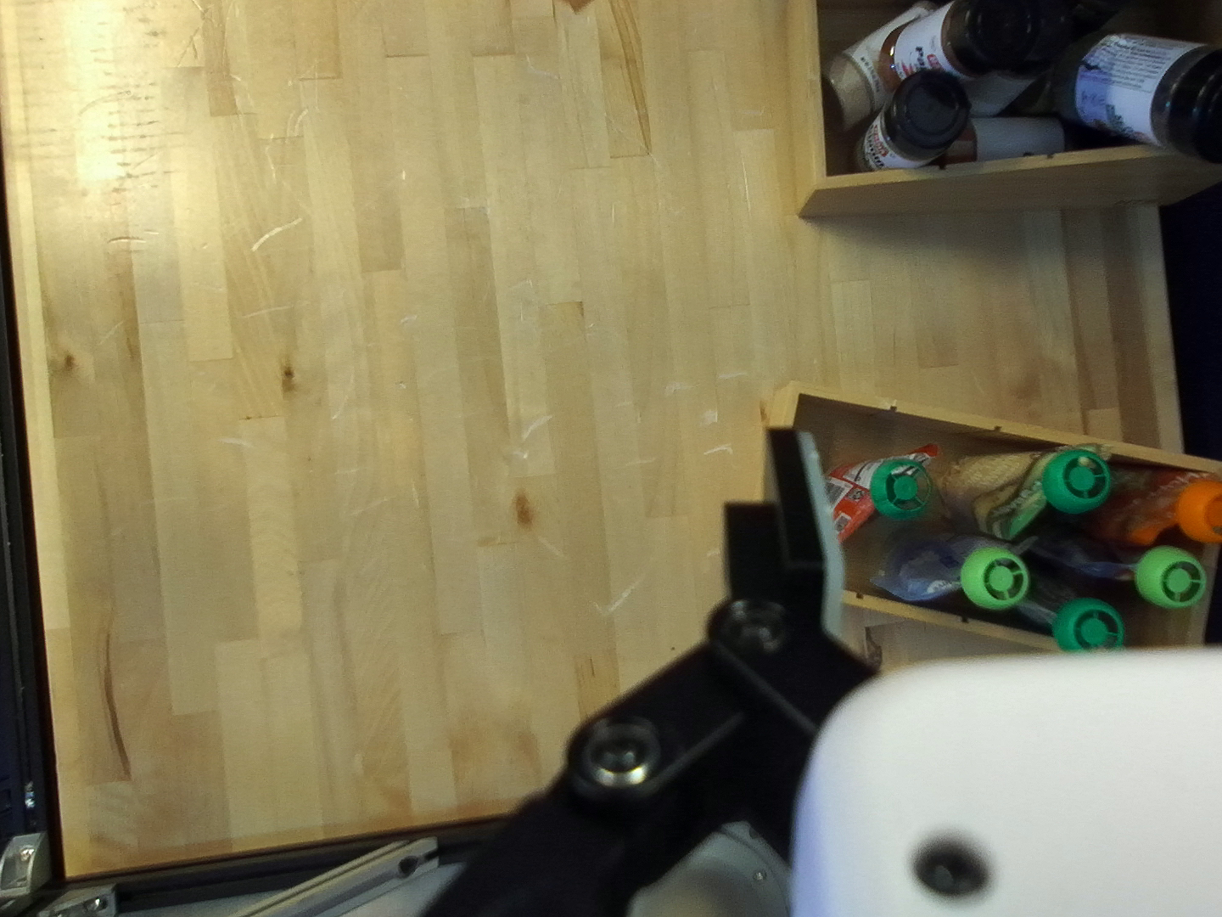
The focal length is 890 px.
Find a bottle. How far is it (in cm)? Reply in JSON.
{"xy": [1185, 97], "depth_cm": 45.4}
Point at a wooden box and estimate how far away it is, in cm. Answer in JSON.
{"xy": [1134, 173], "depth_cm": 54.6}
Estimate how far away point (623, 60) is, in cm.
60.1
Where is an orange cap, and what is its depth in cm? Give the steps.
Location: (1213, 508)
Opposite edges: (1213, 480), (1213, 542)
Size in the image = 542 - 480 = 62 px
True size ≈ 3.2 cm
Depth = focal length · true size / size in the image = 890 · 3.2 / 62 = 45.9 cm
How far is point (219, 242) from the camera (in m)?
0.58
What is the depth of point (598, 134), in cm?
59.9
